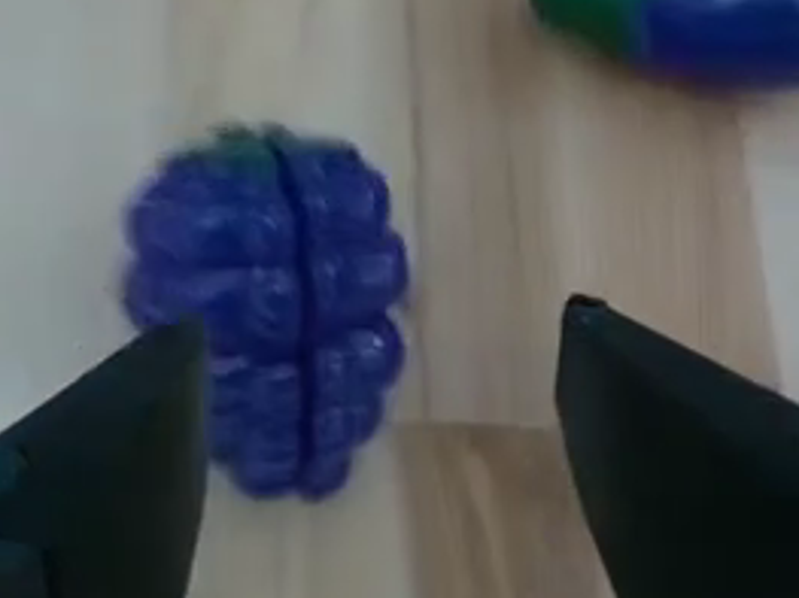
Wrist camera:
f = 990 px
Longest side of the roundish purple fruit — how long? Round it.
0.06 meters
